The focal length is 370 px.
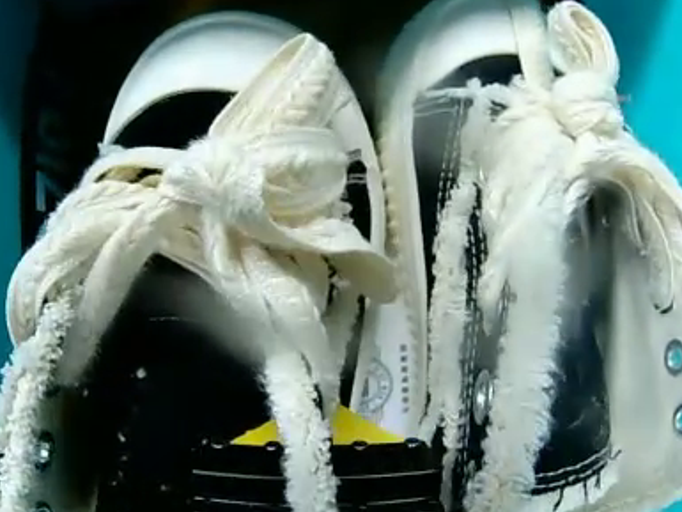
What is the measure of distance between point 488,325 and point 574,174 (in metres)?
0.04

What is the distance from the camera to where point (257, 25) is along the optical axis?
3.72 inches

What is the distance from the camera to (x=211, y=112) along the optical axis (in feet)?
0.28

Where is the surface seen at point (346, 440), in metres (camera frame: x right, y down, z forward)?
(0.002, 0.044, 0.082)

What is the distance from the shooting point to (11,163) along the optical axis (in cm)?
9.3

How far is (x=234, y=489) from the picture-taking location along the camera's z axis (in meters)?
0.07

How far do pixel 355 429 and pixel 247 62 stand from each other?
0.10 meters

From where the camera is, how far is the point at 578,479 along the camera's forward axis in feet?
0.21

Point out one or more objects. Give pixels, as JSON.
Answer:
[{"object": "shoe", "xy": [195, 296]}]

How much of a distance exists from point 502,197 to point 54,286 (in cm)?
9.4

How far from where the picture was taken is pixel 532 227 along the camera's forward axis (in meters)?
0.07

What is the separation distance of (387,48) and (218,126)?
0.11 metres

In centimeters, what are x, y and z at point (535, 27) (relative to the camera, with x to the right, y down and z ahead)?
(6.3, -7.3, 9.2)

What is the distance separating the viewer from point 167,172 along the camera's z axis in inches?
2.59

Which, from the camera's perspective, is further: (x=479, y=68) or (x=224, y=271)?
(x=479, y=68)

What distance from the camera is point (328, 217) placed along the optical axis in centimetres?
8.0

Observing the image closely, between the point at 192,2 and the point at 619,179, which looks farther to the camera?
the point at 192,2

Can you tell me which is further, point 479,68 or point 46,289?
point 479,68
